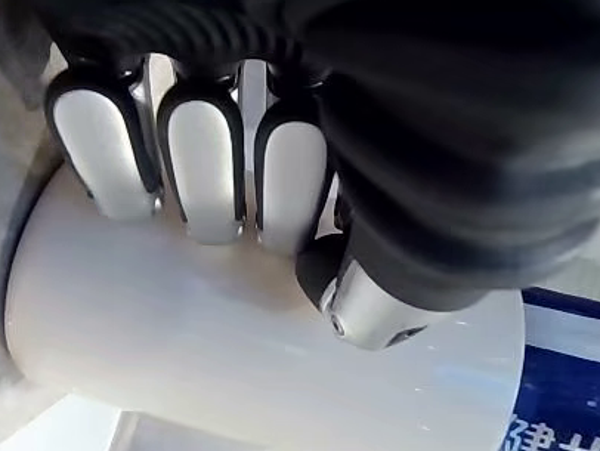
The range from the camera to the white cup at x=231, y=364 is 11.8 cm.
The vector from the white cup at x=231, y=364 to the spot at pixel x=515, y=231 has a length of 8.1 cm.
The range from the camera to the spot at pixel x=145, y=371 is 12.1 cm.
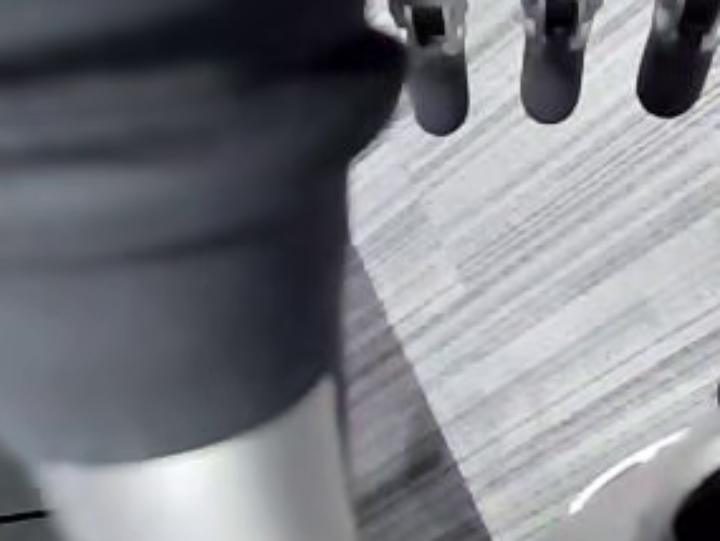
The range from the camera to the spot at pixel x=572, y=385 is 60.9 cm.
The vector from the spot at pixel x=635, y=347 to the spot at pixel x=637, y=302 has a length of 3.6 cm.
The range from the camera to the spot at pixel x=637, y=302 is 57.8 cm.
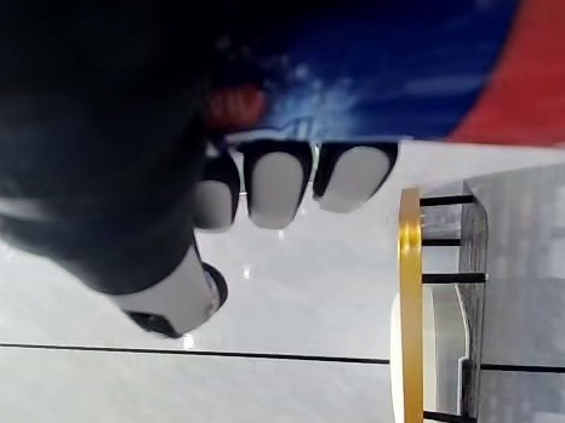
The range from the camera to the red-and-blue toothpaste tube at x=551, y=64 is 7.6 cm.
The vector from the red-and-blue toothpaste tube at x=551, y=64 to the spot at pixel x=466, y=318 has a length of 23.3 cm.
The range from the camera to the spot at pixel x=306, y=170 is 11.5 cm.
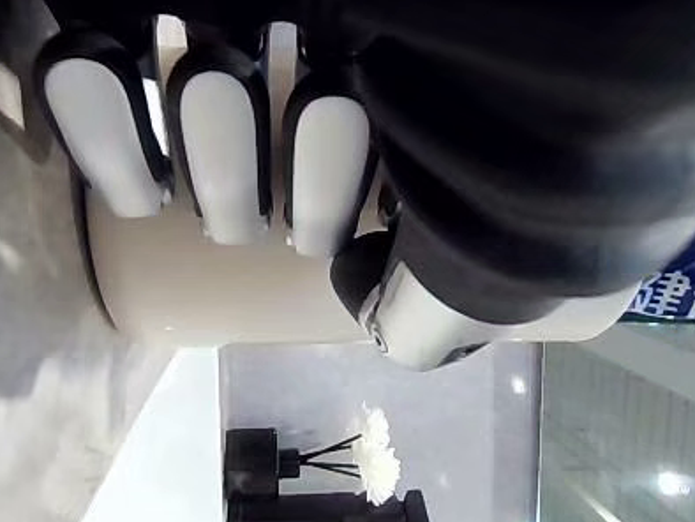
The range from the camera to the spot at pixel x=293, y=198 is 10.1 cm.
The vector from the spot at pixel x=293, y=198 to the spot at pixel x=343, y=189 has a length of 1.0 cm.
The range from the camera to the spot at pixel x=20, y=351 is 11.3 cm.
